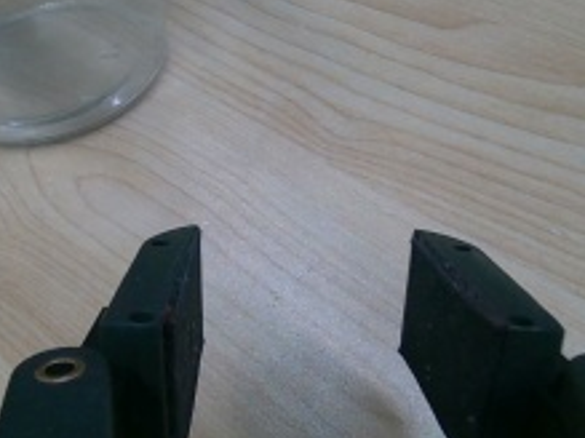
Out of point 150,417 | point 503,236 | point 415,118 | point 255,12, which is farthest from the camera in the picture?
point 255,12

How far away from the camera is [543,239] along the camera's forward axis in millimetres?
142

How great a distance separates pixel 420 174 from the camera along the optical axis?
155mm

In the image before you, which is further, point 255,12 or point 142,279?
point 255,12

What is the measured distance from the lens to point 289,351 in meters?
0.12

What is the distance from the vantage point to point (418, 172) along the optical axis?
156 mm

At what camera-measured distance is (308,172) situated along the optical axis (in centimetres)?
15.6

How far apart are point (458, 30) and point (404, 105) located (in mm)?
42

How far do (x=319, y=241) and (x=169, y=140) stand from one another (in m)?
0.05

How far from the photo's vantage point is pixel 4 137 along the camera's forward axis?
6.43 inches

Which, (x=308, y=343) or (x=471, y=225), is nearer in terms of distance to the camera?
(x=308, y=343)

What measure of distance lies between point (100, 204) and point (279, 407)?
0.234 feet

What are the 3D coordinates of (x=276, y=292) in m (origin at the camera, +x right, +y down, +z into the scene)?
(-0.004, 0.017, 0.132)

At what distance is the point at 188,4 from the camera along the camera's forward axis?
0.21m

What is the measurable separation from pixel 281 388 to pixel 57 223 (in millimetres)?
72

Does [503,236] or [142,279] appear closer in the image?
[142,279]

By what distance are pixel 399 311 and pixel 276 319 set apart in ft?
0.09

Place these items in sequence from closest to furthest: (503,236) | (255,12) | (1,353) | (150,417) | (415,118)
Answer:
(150,417) < (1,353) < (503,236) < (415,118) < (255,12)

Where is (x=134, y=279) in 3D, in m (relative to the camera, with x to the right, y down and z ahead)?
(-0.023, 0.009, 0.082)

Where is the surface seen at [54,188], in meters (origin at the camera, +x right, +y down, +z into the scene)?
(-0.063, -0.008, 0.152)

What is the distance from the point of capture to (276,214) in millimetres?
147

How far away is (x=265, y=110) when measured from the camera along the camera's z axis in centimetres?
17.1

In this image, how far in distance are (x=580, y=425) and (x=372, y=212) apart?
0.288 ft
